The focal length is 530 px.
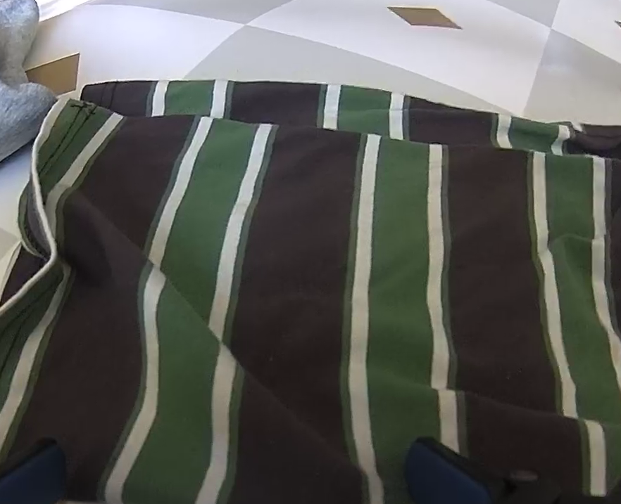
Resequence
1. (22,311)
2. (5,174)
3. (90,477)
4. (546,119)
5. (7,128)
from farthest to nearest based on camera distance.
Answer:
1. (546,119)
2. (5,174)
3. (7,128)
4. (22,311)
5. (90,477)

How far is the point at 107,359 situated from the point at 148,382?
0.058ft

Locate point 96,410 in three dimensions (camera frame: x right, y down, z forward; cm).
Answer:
(-6.8, 5.0, 15.2)

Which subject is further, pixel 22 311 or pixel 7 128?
pixel 7 128

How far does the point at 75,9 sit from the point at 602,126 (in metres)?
0.362

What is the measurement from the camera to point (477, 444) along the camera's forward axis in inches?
5.96

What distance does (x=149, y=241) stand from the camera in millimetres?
197

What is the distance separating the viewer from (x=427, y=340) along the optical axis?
174mm

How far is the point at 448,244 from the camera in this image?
0.654 ft

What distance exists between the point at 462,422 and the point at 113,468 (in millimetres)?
110

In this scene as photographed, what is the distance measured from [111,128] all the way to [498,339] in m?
0.194

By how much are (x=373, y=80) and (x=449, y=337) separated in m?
0.156

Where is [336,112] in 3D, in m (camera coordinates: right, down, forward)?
(0.013, -0.067, 0.246)

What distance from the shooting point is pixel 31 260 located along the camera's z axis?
0.187 m

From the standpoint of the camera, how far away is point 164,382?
0.512 feet

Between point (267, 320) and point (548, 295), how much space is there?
0.107m

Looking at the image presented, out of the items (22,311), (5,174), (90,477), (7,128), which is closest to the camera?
(90,477)

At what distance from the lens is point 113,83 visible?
253 millimetres

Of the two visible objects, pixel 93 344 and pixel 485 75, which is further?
pixel 485 75

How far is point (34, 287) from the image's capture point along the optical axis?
0.165m

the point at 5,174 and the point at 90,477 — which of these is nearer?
the point at 90,477

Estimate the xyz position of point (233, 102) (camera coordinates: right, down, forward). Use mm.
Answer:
(-35, -72, 244)

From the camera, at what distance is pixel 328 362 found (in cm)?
16.9
